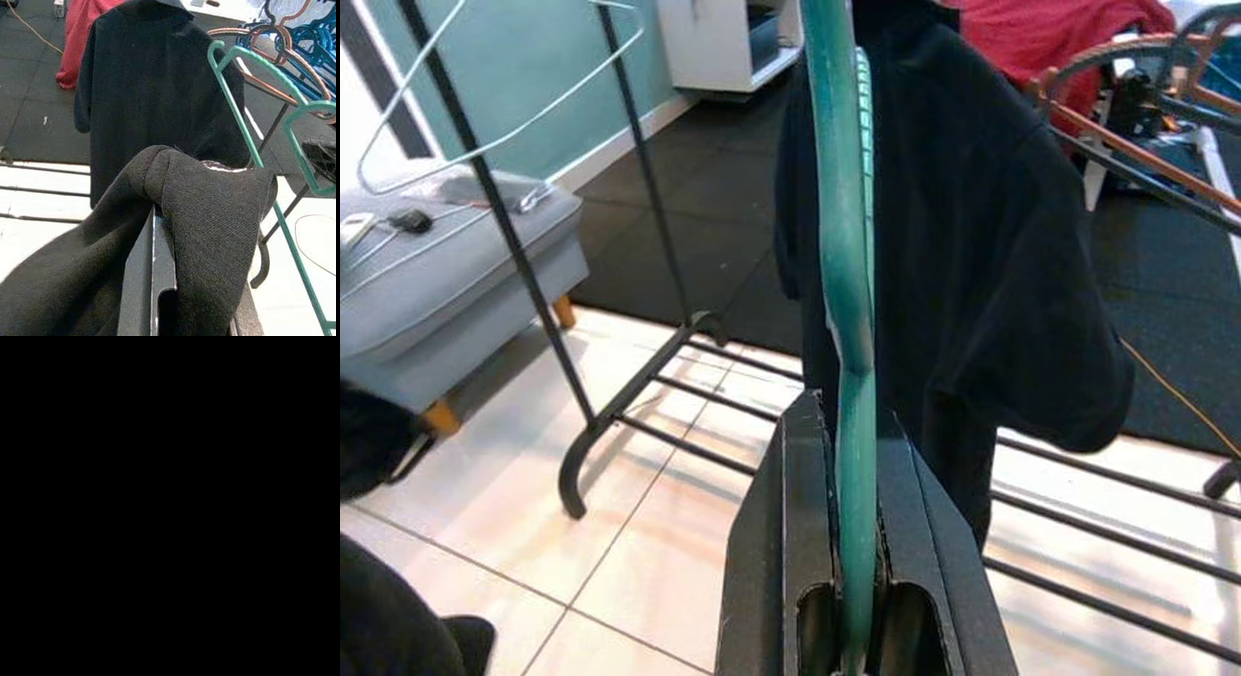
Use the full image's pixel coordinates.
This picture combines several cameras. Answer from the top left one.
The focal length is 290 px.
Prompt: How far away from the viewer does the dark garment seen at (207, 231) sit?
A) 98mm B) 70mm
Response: B

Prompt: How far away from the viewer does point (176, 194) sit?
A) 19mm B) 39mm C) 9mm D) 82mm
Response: D

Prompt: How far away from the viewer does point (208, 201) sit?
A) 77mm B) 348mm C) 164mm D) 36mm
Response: A

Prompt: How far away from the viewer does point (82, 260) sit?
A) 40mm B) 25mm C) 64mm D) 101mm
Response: D

